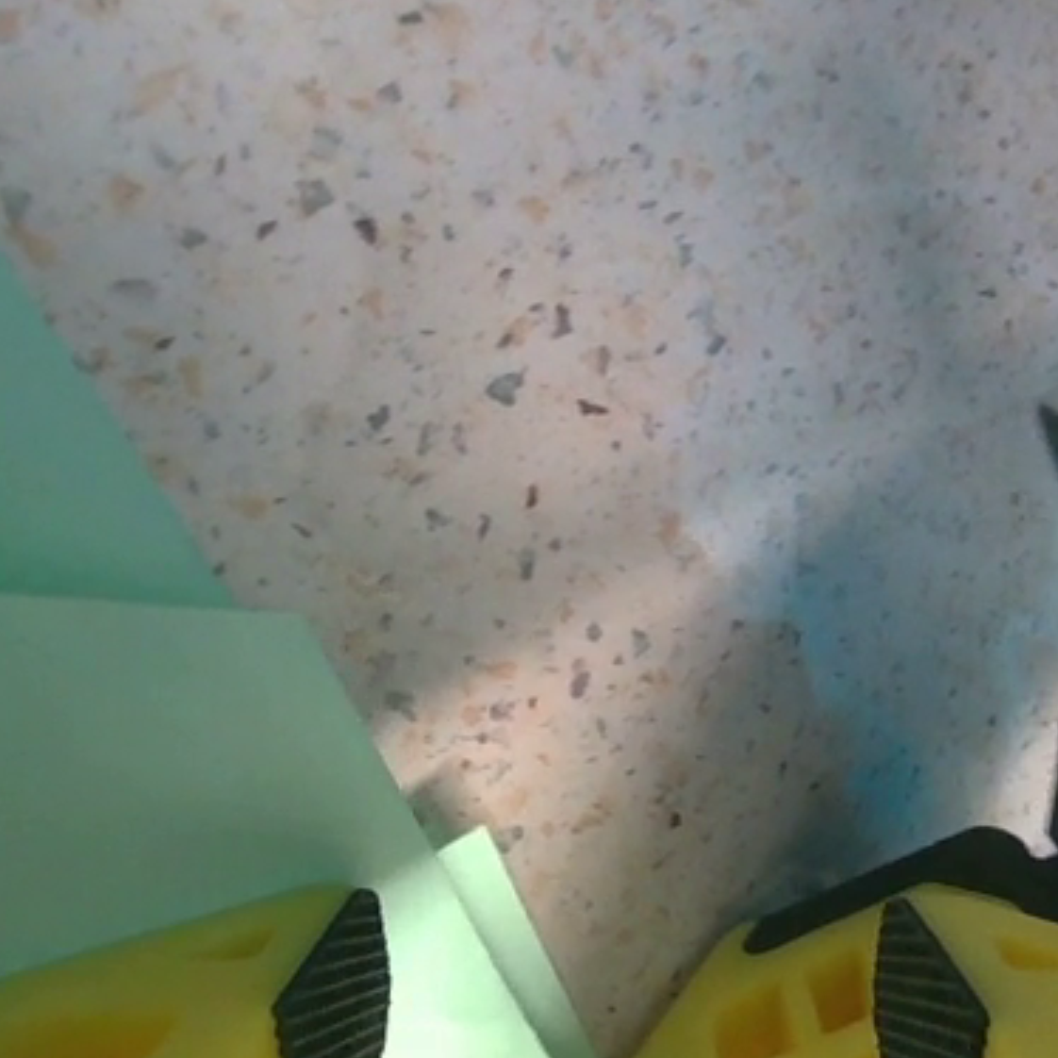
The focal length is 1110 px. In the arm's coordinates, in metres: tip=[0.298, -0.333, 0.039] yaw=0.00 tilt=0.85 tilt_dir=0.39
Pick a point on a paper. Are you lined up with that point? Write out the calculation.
Paper: pixel (476, 867)
Spot straight below the gripper: (459, 851)
Offset right in the picture ≈ 0.005 m
Offset up in the picture ≈ -0.005 m
Picture right, in the arm's axes = (cos(yaw), sin(yaw)) = (cos(0.00), sin(0.00)) = (1.000, 0.000)
Picture up, in the arm's axes = (-sin(yaw), cos(yaw)) = (0.000, 1.000)
Move = offset right × picture right + offset up × picture up = 0.005 × (1.000, 0.000) + (-0.005) × (0.000, 1.000) = (0.005, -0.005) m
New position = tip + move = (0.298, -0.333) + (0.005, -0.005) = (0.303, -0.338) m
Distance to move = √(0.005² + (-0.005)²) = 0.007 m
Lined up (within 0.02 m)? 0.007 < 0.02, so yes
